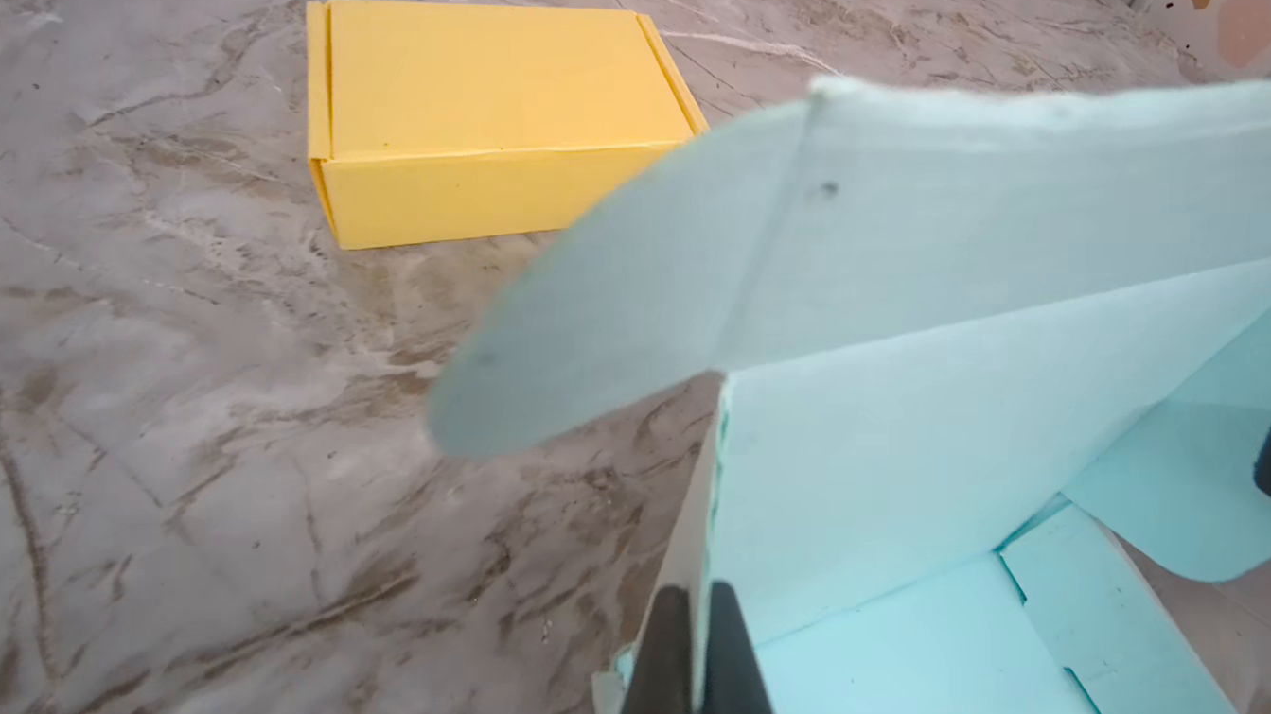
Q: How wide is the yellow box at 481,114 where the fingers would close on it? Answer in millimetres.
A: Close to 105 millimeters.
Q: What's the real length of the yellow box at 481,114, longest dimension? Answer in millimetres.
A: Maybe 152 millimeters.
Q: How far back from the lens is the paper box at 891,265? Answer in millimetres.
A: Depth: 70 millimeters.
